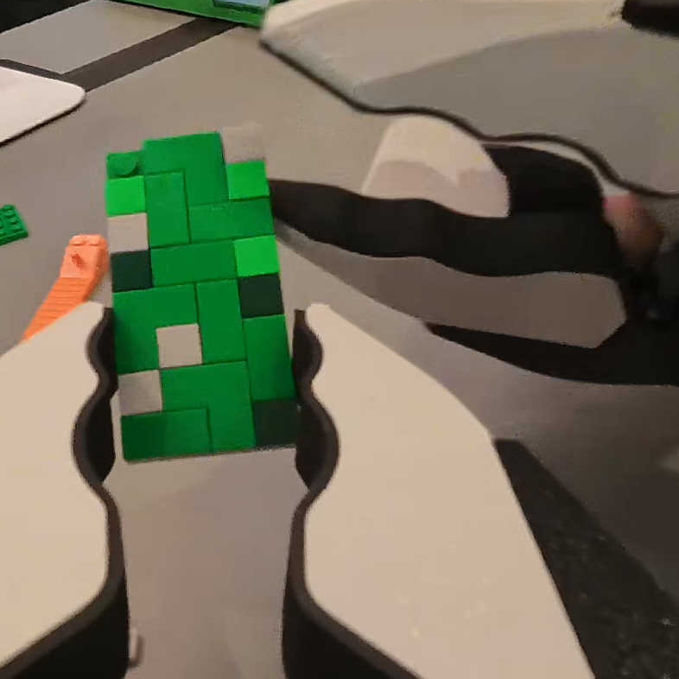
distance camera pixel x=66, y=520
7.5 centimetres.
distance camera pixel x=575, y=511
9.0 centimetres.
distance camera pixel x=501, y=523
8.6 centimetres.
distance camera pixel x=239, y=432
12.1 centimetres.
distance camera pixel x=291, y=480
21.1 centimetres.
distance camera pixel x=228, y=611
17.7 centimetres.
